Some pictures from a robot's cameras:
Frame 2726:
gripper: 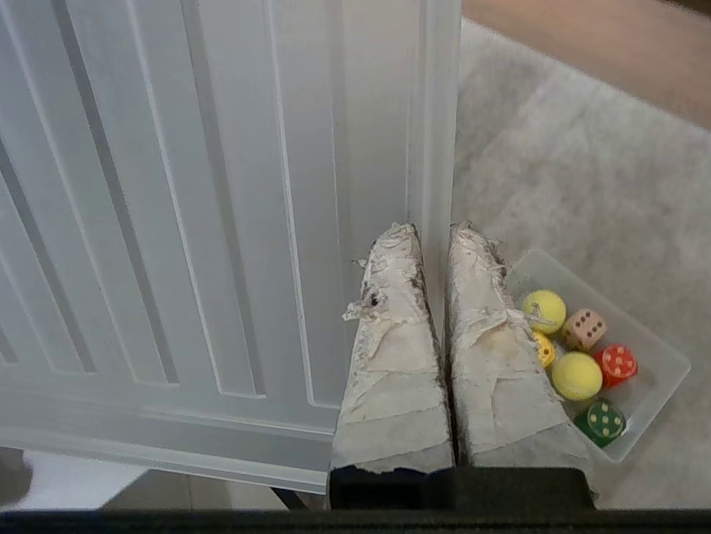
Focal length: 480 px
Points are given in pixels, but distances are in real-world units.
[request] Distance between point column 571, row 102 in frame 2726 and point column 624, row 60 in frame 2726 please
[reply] roughly 16.0 centimetres
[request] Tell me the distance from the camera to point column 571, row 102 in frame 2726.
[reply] roughly 88.3 centimetres
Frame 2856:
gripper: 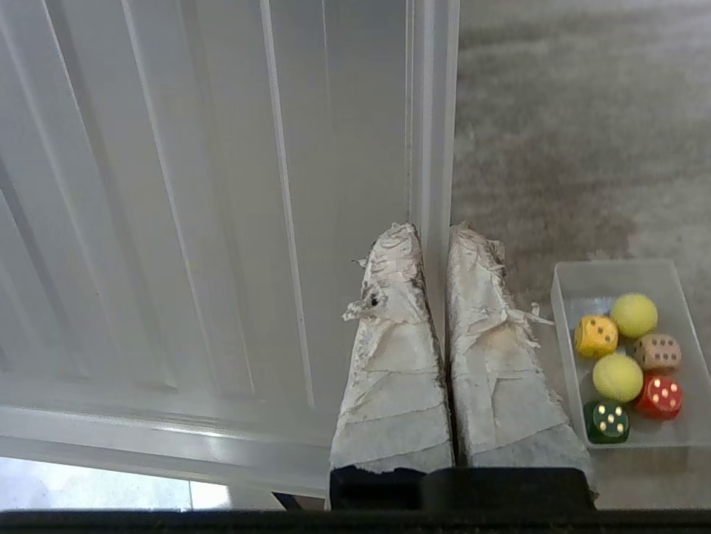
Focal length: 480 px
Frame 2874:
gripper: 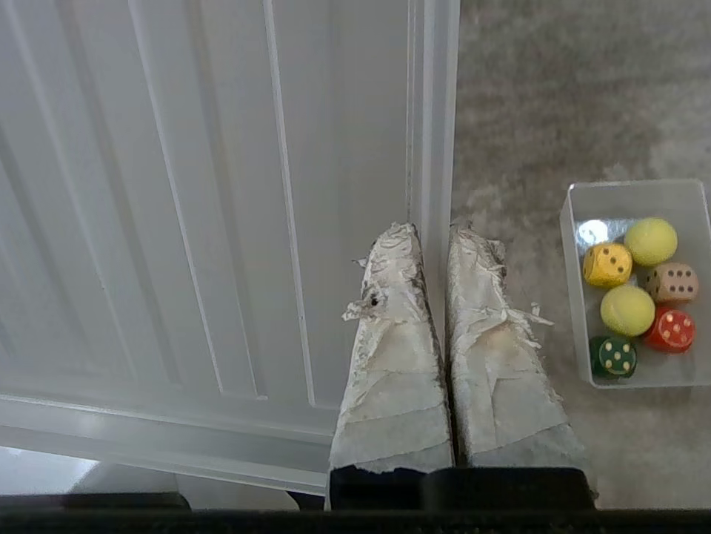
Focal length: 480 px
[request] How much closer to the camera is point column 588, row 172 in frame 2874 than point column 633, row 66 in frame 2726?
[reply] 20.4 centimetres
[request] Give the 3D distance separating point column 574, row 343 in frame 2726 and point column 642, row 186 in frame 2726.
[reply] roughly 33.7 centimetres
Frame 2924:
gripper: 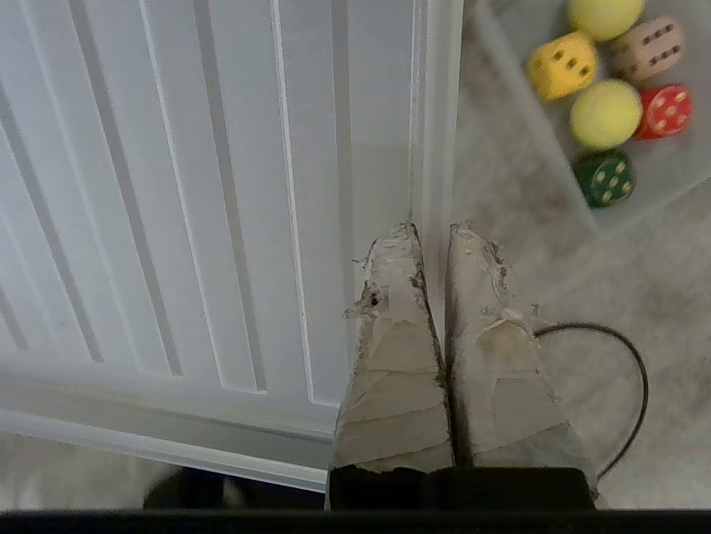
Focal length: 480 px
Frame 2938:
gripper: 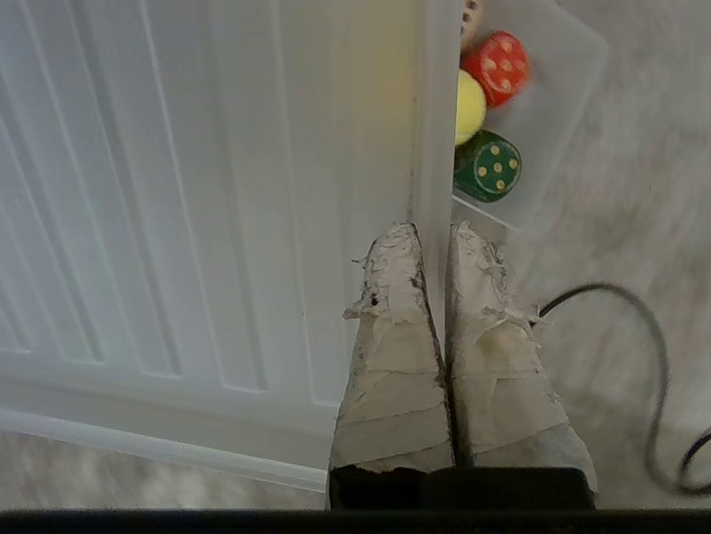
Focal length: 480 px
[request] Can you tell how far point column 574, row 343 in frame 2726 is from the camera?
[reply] roughly 65.1 centimetres
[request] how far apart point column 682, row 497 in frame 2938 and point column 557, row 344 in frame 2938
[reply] roughly 31.4 centimetres
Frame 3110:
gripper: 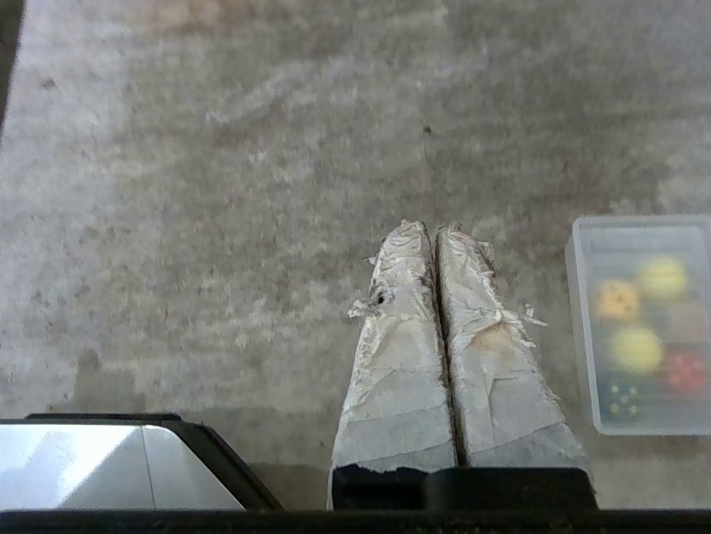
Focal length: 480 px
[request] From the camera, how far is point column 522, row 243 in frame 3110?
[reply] roughly 68.3 centimetres
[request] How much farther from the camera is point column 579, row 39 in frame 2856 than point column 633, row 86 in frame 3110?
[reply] 30.7 centimetres
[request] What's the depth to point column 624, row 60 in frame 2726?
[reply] roughly 91.3 centimetres
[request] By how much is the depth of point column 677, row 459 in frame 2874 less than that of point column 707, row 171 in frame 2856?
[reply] 24.7 centimetres
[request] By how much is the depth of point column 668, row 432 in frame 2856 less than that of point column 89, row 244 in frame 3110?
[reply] 16.4 centimetres
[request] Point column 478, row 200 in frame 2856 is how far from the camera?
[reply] roughly 86.7 centimetres
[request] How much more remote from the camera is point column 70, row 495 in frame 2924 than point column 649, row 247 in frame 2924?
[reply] roughly 10.9 centimetres
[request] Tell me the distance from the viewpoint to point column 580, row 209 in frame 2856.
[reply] roughly 82.8 centimetres
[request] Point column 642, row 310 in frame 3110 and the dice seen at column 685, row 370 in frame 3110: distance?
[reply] roughly 8.8 centimetres
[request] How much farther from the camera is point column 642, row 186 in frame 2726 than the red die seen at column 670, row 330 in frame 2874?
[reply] 20.9 centimetres
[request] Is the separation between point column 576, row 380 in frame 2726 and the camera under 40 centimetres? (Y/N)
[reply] N
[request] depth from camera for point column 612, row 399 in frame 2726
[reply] roughly 63.1 centimetres
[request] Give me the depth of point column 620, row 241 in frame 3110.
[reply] roughly 60.3 centimetres
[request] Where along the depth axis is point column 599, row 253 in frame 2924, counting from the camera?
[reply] roughly 54.6 centimetres
